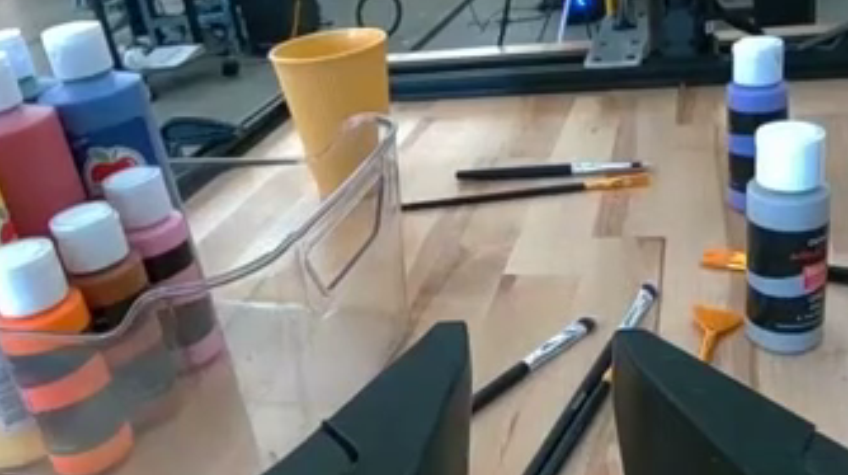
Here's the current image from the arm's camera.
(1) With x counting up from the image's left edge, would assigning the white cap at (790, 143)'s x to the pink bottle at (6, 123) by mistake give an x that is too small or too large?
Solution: too large
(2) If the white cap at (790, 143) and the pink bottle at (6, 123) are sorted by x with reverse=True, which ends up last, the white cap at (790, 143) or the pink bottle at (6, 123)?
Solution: the pink bottle
